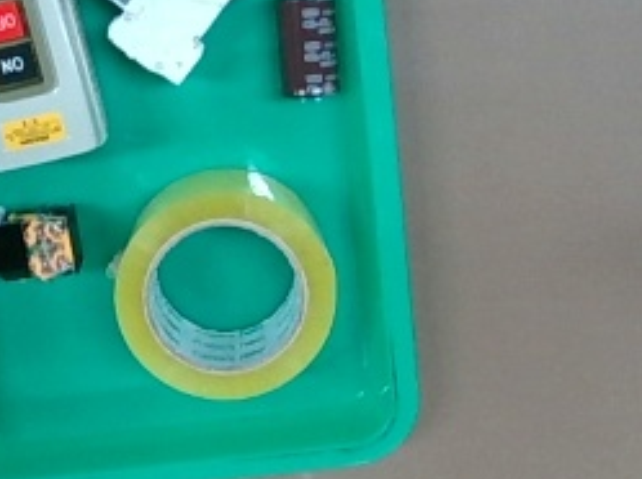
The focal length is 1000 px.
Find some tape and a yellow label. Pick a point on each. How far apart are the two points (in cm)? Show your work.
Tape: pixel (225, 364), depth ≈ 51.4 cm
Yellow label: pixel (42, 130), depth ≈ 47.8 cm
Gap in the image plane ≈ 14.8 cm
Depth gap = 51.4 - 47.8 = 3.6 cm
Total distance = √(gap in the image plane² + depth gap²) = √(14.8² + 3.6²) = 15.2 cm
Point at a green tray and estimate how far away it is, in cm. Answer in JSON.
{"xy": [42, 408], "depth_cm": 56.4}
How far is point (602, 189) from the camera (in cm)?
53.7
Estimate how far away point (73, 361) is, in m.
0.558
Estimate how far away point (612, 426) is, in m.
0.567
